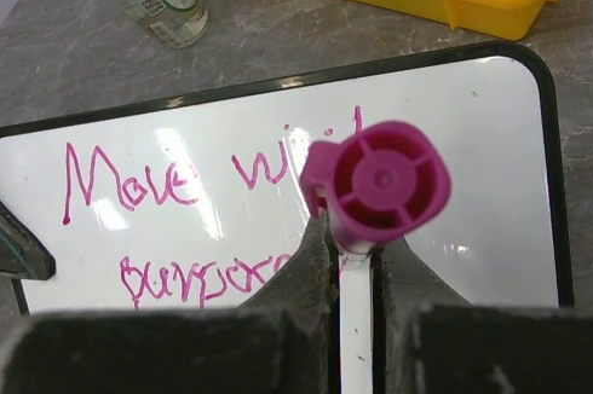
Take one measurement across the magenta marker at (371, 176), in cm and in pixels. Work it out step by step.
True size ≈ 1.3 cm
Edge pixels: (353, 135), (399, 237)
Apparent size = √((399 - 353)² + (237 - 135)²) = 112 px
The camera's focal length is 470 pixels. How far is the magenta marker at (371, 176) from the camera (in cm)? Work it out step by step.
Distance = focal length × true size / apparent size = 470 × 1.3 / 112 = 5.5 cm
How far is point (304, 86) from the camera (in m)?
0.197
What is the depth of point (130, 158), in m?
0.232
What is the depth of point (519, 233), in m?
0.180
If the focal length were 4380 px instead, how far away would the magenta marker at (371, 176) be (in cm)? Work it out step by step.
Distance = focal length × true size / apparent size = 4380 × 1.3 / 112 = 50.8 cm
